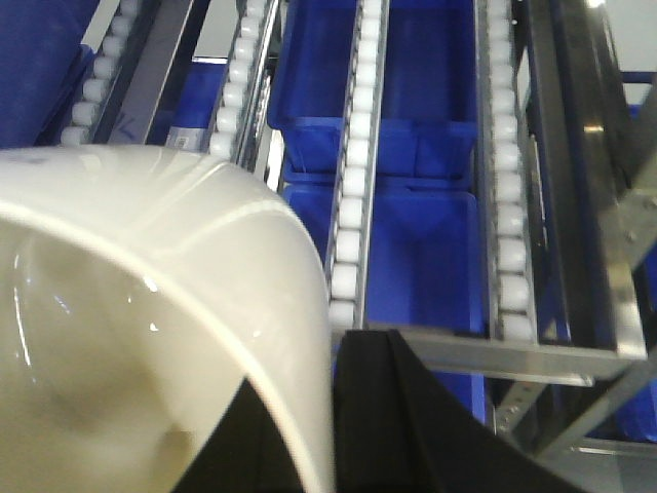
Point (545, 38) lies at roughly 59 centimeters from the camera.
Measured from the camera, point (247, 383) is 9 centimeters away.
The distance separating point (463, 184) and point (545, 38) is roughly 32 centimeters.
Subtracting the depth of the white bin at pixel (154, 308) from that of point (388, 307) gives 75 centimeters.
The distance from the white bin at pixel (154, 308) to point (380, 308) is 77 centimeters.
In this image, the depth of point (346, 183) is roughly 51 centimeters.
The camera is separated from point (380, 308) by 91 centimeters.
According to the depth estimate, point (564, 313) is 44 centimeters from the camera.
